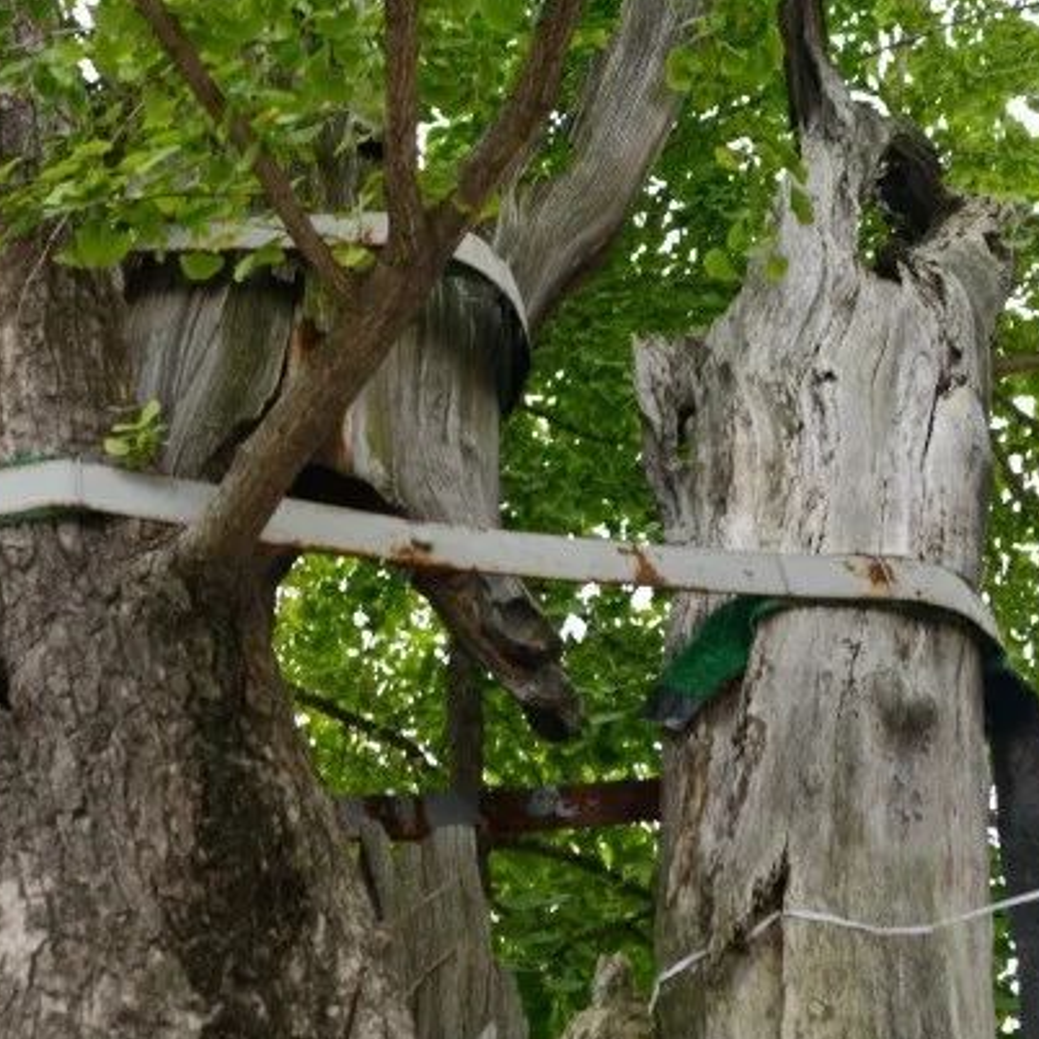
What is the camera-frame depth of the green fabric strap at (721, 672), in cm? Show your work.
Opposite edges: (771, 599), (657, 725)
Physical size across the view ≈ 28.6 cm
Size in the image = √((771 − 657)² + (725 − 599)²) = 170 px
Focal length ≈ 2270 px
Distance = focal length × physical size ÷ size in the image = 2270 × 28.6 ÷ 170 = 381.9 cm
